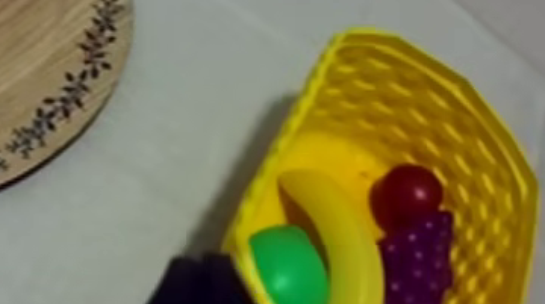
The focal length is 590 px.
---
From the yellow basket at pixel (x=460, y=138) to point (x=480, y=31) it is 9.4 inches.
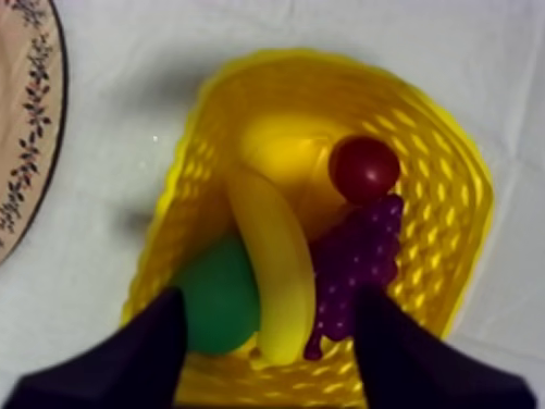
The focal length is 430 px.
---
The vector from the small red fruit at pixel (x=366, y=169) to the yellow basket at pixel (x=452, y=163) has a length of 2.3 inches.
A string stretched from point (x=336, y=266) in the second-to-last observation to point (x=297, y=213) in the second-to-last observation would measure 2.1 inches.
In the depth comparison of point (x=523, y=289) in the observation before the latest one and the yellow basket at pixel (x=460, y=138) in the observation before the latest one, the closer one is point (x=523, y=289) in the observation before the latest one.
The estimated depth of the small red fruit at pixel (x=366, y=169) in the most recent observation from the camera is 10.8 inches.
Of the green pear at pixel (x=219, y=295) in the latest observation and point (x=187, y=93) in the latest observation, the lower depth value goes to the green pear at pixel (x=219, y=295) in the latest observation.
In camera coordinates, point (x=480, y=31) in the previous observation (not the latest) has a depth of 23.1 inches.
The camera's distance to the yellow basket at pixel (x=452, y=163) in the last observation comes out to 9.5 inches.
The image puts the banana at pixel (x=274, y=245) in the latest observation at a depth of 10.1 inches.
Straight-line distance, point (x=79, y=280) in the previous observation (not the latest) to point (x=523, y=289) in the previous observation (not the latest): 10.1 inches.
